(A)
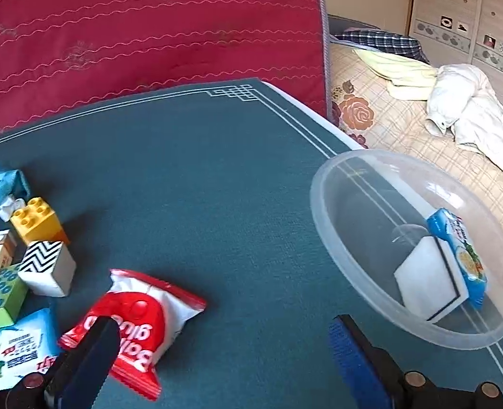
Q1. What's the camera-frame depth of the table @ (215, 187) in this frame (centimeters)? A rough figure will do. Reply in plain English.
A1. The depth of the table @ (215, 187) is 28 centimeters.

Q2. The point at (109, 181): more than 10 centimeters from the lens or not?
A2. yes

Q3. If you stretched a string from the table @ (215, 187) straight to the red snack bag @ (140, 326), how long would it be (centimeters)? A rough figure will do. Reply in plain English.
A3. Going straight from the table @ (215, 187) to the red snack bag @ (140, 326) covers 16 centimeters.

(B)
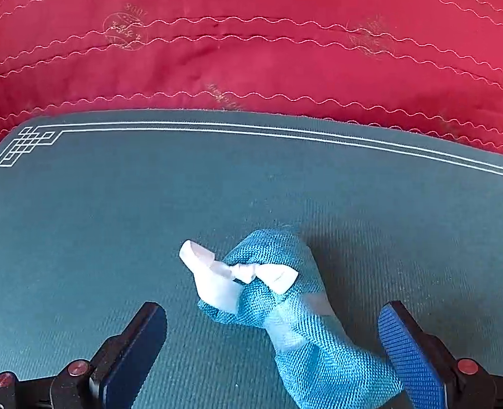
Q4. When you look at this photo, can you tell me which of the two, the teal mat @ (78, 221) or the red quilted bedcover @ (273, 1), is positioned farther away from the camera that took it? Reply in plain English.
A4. Between the teal mat @ (78, 221) and the red quilted bedcover @ (273, 1), the greater distance from the camera belongs to the red quilted bedcover.

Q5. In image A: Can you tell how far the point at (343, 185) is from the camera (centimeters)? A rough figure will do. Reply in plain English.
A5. Relative to the camera, the point at (343, 185) sits at a depth of 28 centimeters.

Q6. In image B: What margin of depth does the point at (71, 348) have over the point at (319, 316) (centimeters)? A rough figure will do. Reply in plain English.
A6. The range offset of the point at (71, 348) beyond the point at (319, 316) is 2 centimeters.

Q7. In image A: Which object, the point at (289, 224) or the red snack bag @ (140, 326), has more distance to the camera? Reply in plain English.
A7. Between the point at (289, 224) and the red snack bag @ (140, 326), the greater distance from the camera belongs to the point at (289, 224).

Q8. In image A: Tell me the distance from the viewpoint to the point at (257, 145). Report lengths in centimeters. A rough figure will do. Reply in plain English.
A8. From where the picture was taken, the point at (257, 145) is about 35 centimeters away.

